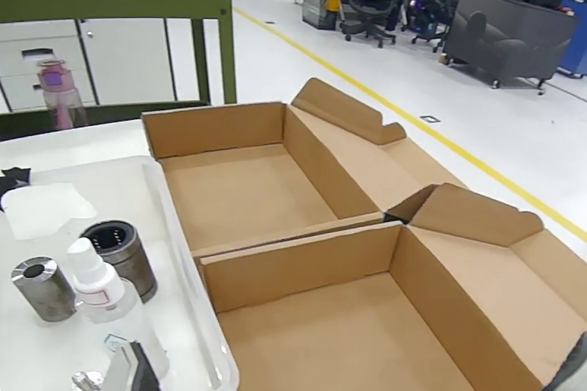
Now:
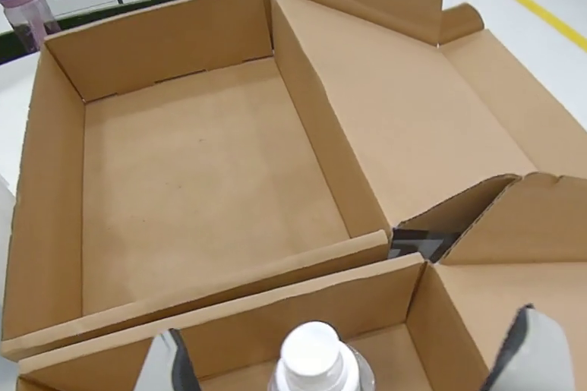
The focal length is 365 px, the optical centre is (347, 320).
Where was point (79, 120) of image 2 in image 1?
hidden
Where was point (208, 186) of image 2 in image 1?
[256, 208]
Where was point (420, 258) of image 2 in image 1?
[399, 222]
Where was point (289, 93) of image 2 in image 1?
[298, 163]
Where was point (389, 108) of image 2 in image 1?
[366, 168]
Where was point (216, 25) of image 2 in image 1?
[251, 121]
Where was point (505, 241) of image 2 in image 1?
[437, 218]
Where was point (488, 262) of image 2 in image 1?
[430, 230]
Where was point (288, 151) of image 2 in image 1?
[303, 193]
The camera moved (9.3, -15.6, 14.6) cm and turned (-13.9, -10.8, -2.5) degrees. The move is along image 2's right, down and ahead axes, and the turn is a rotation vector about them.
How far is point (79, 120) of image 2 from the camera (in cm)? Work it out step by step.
In image 1: hidden, so can't triangulate
Depth: about 33.7 cm
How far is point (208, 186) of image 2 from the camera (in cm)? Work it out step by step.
In image 1: (256, 208)
Lens distortion: small
Corrected for the turn = (256, 208) rotated by (13.9, 10.8, 2.5) degrees = (328, 103)
Shift in x = 328 - 208 = 120 px
Pixels from centre = 328 - 347 = -19 px
Depth = (focal length * move right - pixels from centre * move ahead) / shift = (365 * 9.3 - (-19) * 14.6) / 120 = (3394.5 - (-277.4)) / 120 = 3671.9 / 120 = 30.6 cm
